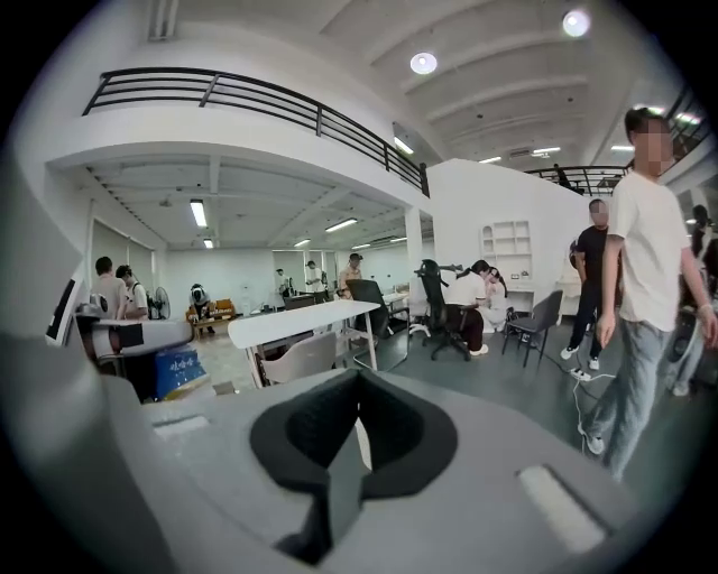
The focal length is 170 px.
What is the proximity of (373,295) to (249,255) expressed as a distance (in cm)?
571.9

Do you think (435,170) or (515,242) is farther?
(435,170)

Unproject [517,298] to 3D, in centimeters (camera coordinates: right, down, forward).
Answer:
(285.0, 24.1, 241.2)

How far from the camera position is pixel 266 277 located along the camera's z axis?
5.810 metres

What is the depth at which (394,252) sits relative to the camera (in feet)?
22.216

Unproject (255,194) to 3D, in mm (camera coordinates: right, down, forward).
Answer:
(-1805, -1567, 2433)

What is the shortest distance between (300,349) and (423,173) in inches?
198.12

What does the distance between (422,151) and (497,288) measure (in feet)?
18.770

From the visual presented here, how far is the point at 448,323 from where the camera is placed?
68.71 inches

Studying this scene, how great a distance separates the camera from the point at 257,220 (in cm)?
375.4

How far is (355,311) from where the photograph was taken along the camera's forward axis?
138.9cm

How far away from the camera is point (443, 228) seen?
12.063ft

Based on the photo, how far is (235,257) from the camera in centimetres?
508.8

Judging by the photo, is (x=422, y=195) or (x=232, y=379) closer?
(x=232, y=379)

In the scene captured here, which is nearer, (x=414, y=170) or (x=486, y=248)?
(x=486, y=248)

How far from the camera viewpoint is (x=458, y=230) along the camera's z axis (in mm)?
3423

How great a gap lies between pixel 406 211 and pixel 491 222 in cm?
182.4
